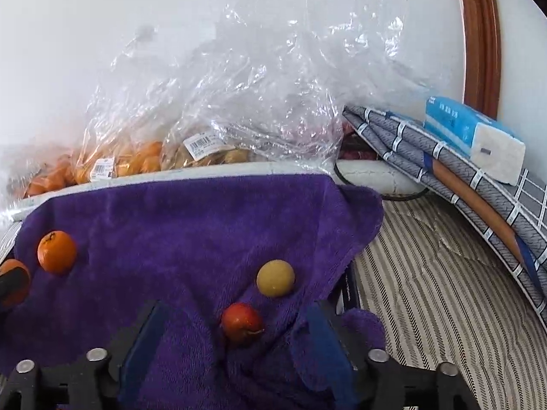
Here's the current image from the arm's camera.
Question: Want the blue tissue pack farther from the image centre? Push it from which side, right or left?
Answer: Left

Question: Trading the positions of the small yellow fruit at (275, 279) and the blue tissue pack, which of them, the blue tissue pack or the small yellow fruit at (275, 279), moves to the right?
Answer: The small yellow fruit

Question: Reading the image from its top edge downward, does the blue tissue pack come after the small yellow fruit at (275, 279)?
Answer: No

Question: First claim: the blue tissue pack is closer to the camera than the small red fruit at (243, 327). Second claim: the small red fruit at (243, 327) is closer to the camera than the blue tissue pack. Which should be accepted, the first claim or the second claim?
Answer: The second claim

Question: Which of the blue tissue pack or the small red fruit at (243, 327) would a ball rolled straight from the camera at constant speed take longer to hit, if aimed at each in turn?
Answer: The blue tissue pack

